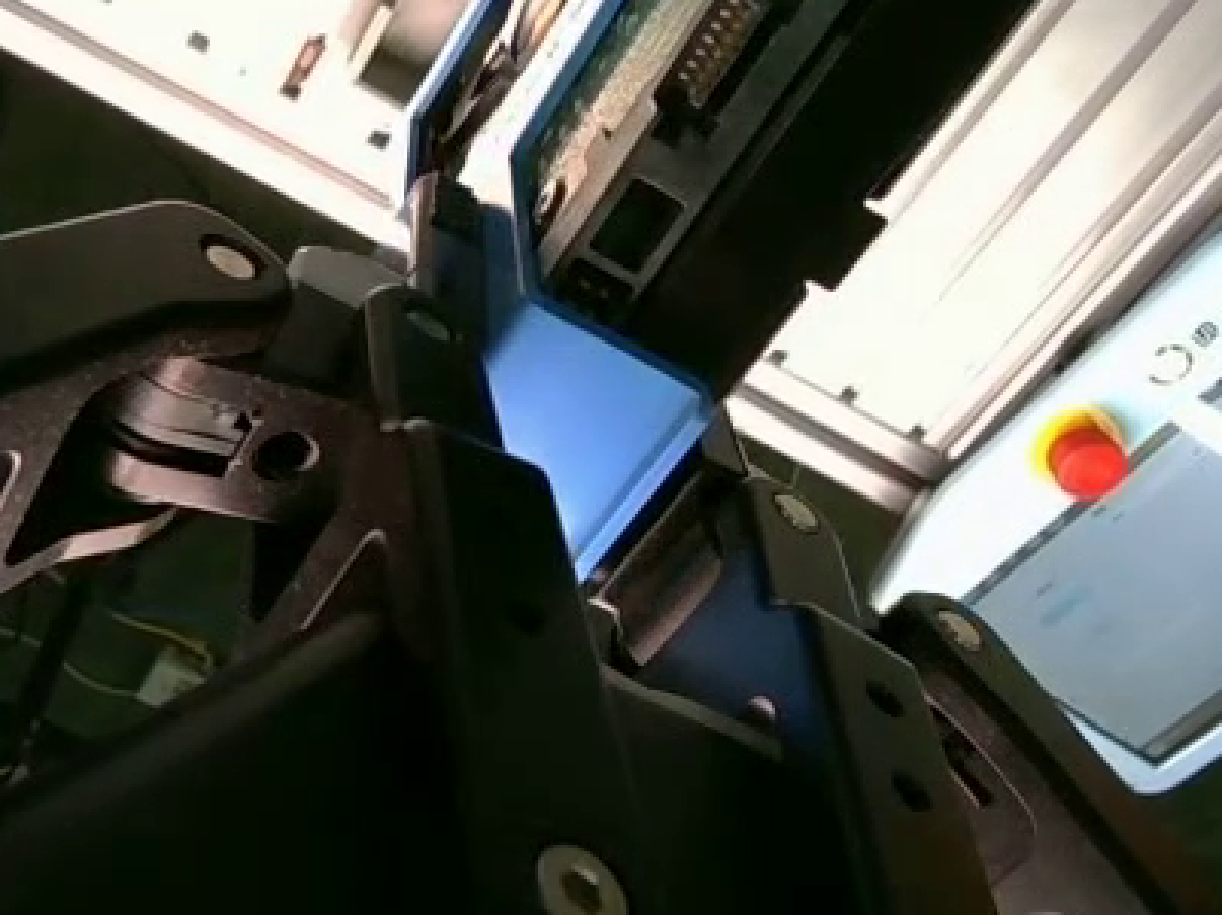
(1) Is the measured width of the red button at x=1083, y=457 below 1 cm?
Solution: no
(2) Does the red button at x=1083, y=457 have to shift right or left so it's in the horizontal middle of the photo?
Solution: left
